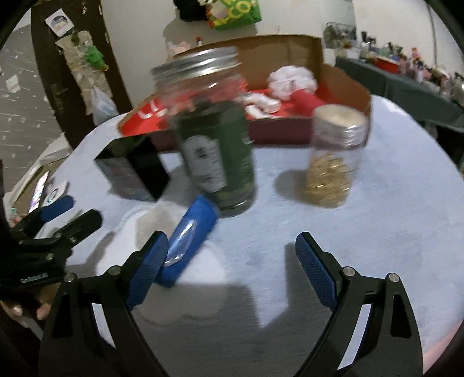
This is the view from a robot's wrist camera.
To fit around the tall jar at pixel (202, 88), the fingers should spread 5 centimeters.
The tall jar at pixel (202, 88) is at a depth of 9 centimeters.
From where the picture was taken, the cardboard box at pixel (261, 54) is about 33 centimeters away.
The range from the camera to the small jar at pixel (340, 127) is 9 centimeters.
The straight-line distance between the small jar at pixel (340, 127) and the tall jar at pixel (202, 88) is 9 centimeters.
